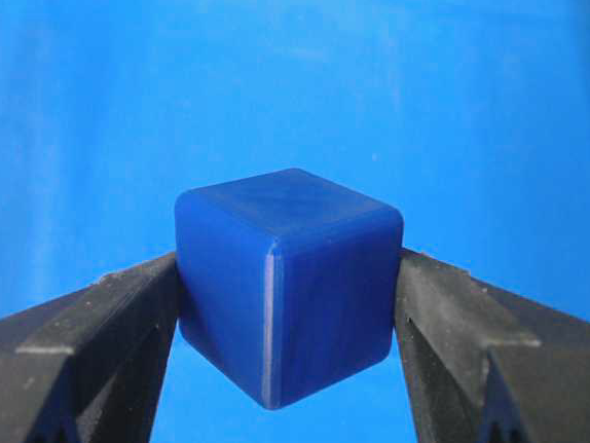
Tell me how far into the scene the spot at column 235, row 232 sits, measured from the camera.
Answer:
approximately 0.130 m
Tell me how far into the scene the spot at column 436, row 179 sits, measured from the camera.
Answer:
approximately 0.454 m
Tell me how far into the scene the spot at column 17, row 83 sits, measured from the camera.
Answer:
approximately 0.433 m
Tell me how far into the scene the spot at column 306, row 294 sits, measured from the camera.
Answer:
approximately 0.129 m
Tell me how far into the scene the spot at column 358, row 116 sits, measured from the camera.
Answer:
approximately 0.462 m
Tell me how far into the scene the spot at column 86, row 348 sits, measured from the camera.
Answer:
approximately 0.096 m
